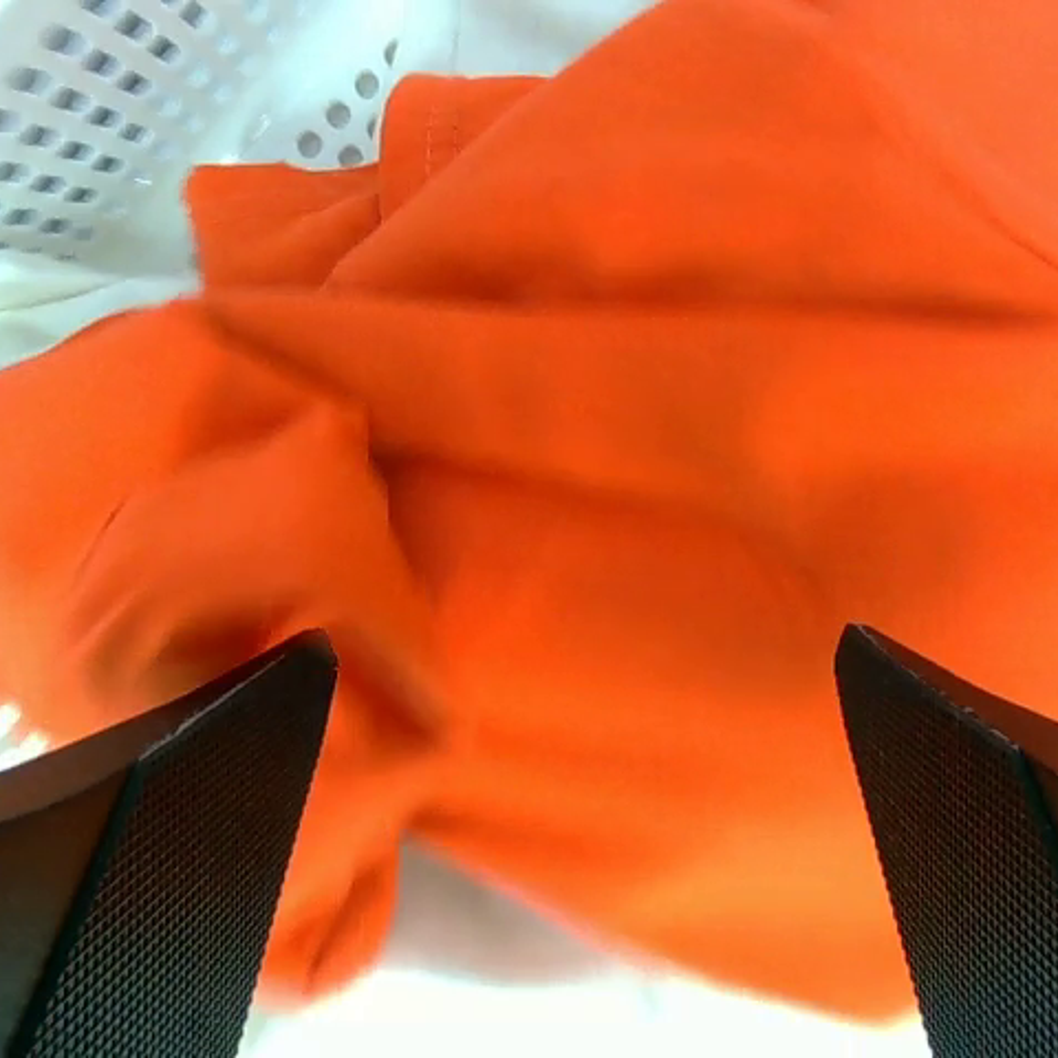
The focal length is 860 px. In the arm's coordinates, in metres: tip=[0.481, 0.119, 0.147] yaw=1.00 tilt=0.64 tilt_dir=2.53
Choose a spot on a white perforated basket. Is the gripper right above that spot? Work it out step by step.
White perforated basket: pixel (78, 111)
Spot straight below the gripper: (579, 612)
Offset right in the image ≈ -0.116 m
Offset up in the image ≈ 0.103 m
Image right, in the arm's axes = (cos(yaw), sin(yaw)) = (cos(1.00), sin(1.00)) = (0.540, 0.841)
Image up, in the arm's axes = (-sin(yaw), cos(yaw)) = (-0.841, 0.540)
Move = offset right × image right + offset up × image up = -0.116 × (0.540, 0.841) + 0.103 × (-0.841, 0.540) = (-0.149, -0.042) m
Goal = tip + move = (0.481, 0.119) + (-0.149, -0.042) = (0.332, 0.077) m
Distance to move = √((-0.149)² + (-0.042)²) = 0.155 m
Lined up (within 0.02 m)? 0.155 ≥ 0.02, so no
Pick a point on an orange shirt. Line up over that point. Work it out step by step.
Orange shirt: pixel (717, 397)
Spot straight below the gripper: (579, 612)
Offset right in the image ≈ 0.025 m
Offset up in the image ≈ 0.040 m
Image right, in the arm's axes = (cos(yaw), sin(yaw)) = (cos(1.00), sin(1.00)) = (0.540, 0.841)
Image up, in the arm's axes = (-sin(yaw), cos(yaw)) = (-0.841, 0.540)
Move = offset right × image right + offset up × image up = 0.025 × (0.540, 0.841) + 0.040 × (-0.841, 0.540) = (-0.020, 0.043) m
Goal = tip + move = (0.481, 0.119) + (-0.020, 0.043) = (0.461, 0.162) m
Distance to move = √((-0.020)² + 0.043²) = 0.047 m
Already lined up (within 0.02 m)? 0.047 ≥ 0.02, so no
